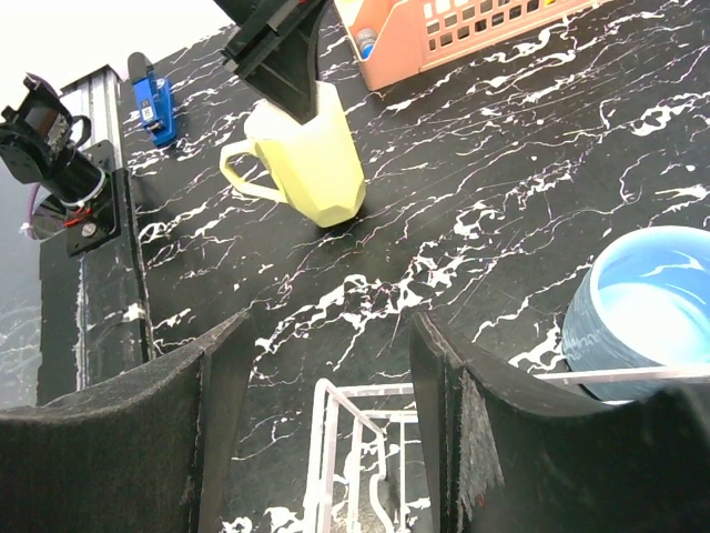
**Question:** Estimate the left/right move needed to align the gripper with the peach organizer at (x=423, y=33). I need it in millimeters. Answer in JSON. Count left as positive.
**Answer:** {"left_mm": -91}

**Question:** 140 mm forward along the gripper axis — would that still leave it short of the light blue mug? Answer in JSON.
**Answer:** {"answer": false}

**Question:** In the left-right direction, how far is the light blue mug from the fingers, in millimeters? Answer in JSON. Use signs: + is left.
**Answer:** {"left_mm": -217}

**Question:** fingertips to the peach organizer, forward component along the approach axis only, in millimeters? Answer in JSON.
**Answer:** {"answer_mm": 430}

